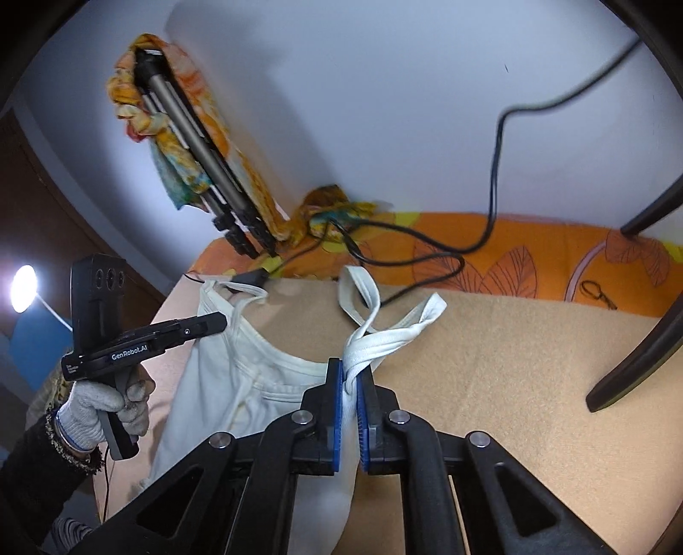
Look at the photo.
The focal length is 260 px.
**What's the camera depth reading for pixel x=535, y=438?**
About 3.7 inches.

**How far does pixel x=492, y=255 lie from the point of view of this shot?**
About 6.9 inches.

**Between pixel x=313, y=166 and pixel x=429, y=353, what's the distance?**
About 8.1 inches.

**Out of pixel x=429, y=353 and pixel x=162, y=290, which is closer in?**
Pixel x=429, y=353.

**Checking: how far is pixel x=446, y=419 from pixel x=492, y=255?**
About 4.9 inches.

